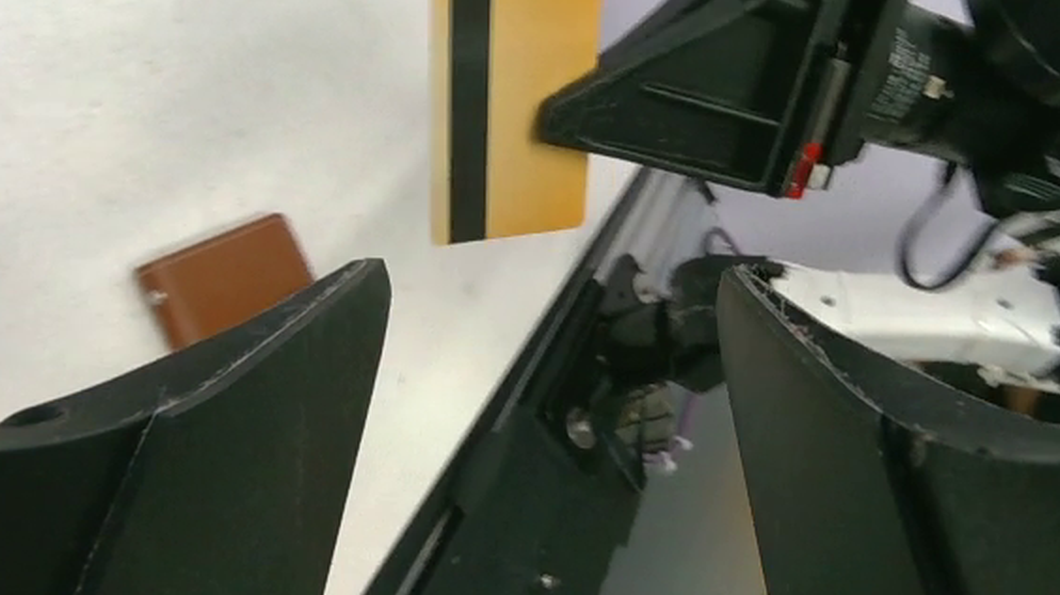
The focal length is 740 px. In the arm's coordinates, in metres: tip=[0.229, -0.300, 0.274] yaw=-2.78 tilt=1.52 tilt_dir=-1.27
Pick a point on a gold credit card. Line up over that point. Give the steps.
Gold credit card: pixel (513, 27)
Spot straight below the gripper: (51, 472)
Offset right in the image: about 0.005 m
Offset up in the image: about 0.094 m
Image right, in the arm's axes = (cos(yaw), sin(yaw)) = (cos(-2.78), sin(-2.78)) = (-0.935, -0.354)
Image up, in the arm's axes = (-sin(yaw), cos(yaw)) = (0.354, -0.935)
Move = offset right * image right + offset up * image up = 0.005 * (-0.935, -0.354) + 0.094 * (0.354, -0.935) = (0.029, -0.090) m
Target = tip + move = (0.229, -0.300) + (0.029, -0.090) = (0.258, -0.390) m
Distance to move = sqrt(0.029^2 + (-0.090)^2) = 0.095 m
Lined up already (within 0.02 m)? 0.095 >= 0.02, so no
